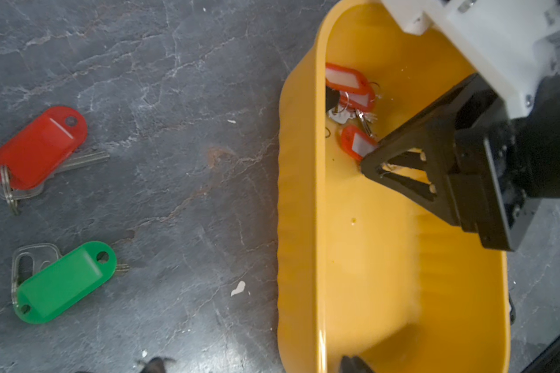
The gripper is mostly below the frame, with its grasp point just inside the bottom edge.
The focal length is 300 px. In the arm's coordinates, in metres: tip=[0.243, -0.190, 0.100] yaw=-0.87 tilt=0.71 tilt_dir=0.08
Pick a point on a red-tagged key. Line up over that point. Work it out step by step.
Red-tagged key: pixel (43, 145)
Where the gripper would land: (184, 305)
Error right in the picture ≈ -0.075 m
Error up in the picture ≈ 0.084 m
Picture right, in the arm's axes = (cos(yaw), sin(yaw)) = (cos(-0.87), sin(-0.87)) = (0.645, -0.764)
Picture up, in the arm's axes = (-sin(yaw), cos(yaw)) = (0.764, 0.645)
Move = error right × picture right + error up × picture up = -0.075 × (0.645, -0.764) + 0.084 × (0.764, 0.645) = (0.016, 0.111) m
Target = tip + move = (0.243, -0.190) + (0.016, 0.111) = (0.259, -0.079) m
Length of the move = √(0.016² + 0.111²) = 0.112 m
Lined up before moving (within 0.02 m)? 0.112 ≥ 0.02, so no
